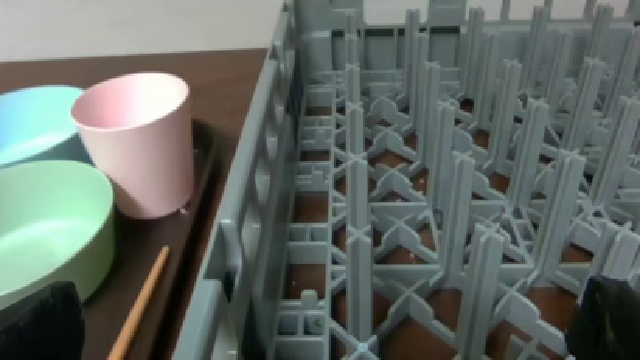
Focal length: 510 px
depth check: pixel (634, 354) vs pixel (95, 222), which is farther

pixel (95, 222)

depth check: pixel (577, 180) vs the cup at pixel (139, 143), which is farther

the cup at pixel (139, 143)

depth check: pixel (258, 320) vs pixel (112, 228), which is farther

pixel (112, 228)

